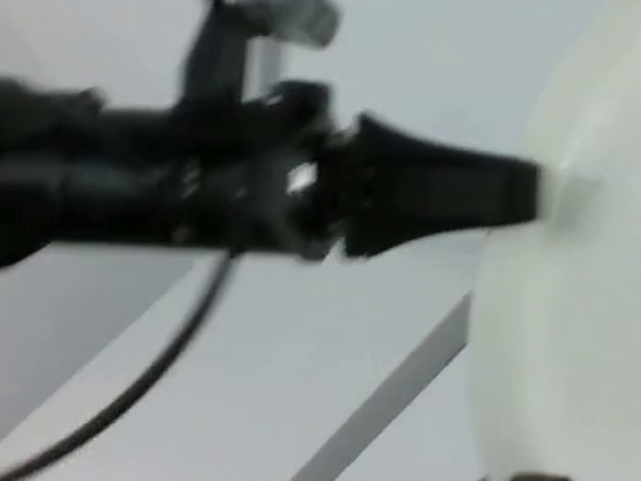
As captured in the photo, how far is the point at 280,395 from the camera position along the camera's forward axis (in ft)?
2.752

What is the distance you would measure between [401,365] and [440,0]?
0.868ft

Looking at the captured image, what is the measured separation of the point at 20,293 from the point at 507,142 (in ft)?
2.255

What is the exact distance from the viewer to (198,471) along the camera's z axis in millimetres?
833

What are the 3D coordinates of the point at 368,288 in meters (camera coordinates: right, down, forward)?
(0.040, 0.039, 0.880)

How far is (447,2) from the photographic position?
0.778 metres

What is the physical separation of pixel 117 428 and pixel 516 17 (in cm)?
50.3

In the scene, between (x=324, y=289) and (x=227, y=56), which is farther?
(x=324, y=289)

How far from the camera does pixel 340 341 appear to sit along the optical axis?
845mm

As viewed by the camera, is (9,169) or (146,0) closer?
(9,169)

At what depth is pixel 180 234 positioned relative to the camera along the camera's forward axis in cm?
40.3

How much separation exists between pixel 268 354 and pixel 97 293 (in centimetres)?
49.9

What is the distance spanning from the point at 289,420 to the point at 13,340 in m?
0.599

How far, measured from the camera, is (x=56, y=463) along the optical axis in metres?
0.998

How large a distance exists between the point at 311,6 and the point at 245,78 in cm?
4.5

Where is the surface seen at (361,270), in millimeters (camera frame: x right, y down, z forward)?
(35, 25, 908)

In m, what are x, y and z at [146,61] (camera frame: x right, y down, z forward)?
(-0.180, -0.185, 1.128)

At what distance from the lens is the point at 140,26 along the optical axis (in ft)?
3.533

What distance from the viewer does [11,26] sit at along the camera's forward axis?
1.246 meters

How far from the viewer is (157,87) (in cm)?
115.1
